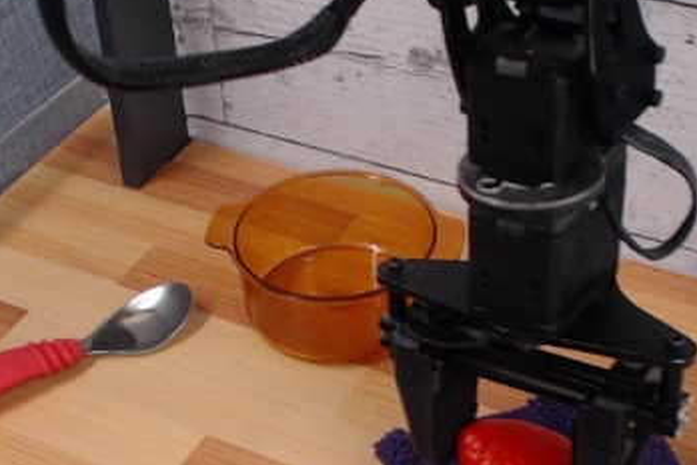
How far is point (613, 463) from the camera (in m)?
0.356
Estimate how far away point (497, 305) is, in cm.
35.1
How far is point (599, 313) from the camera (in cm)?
35.4
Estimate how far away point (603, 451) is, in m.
0.356
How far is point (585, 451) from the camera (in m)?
0.359
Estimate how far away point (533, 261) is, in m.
0.335
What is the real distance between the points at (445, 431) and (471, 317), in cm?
5.3
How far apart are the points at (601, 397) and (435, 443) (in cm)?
6.8
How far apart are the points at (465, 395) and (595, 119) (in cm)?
12.1
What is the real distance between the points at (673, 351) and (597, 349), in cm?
2.1
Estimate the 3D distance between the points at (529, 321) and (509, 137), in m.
0.056
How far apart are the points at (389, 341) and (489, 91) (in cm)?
10.3
